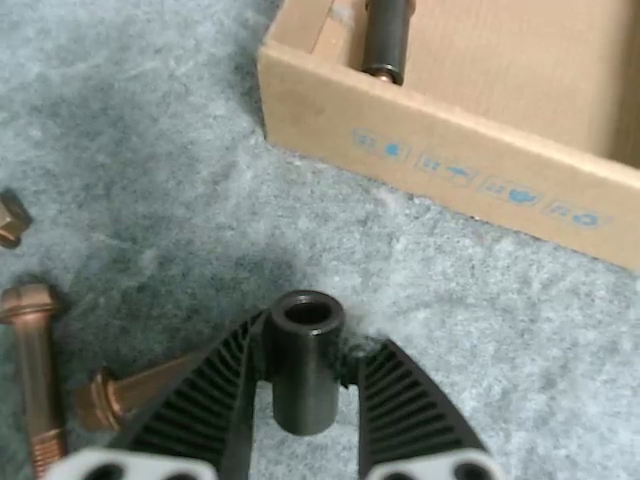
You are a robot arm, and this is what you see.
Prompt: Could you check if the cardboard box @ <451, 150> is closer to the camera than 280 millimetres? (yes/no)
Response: yes

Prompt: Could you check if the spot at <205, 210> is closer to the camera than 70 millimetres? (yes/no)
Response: no

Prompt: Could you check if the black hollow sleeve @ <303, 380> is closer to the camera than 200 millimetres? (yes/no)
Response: yes

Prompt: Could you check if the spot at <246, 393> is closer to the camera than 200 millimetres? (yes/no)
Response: yes

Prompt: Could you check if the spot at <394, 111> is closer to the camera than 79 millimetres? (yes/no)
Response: no

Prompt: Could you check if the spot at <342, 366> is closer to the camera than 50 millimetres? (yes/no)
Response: no

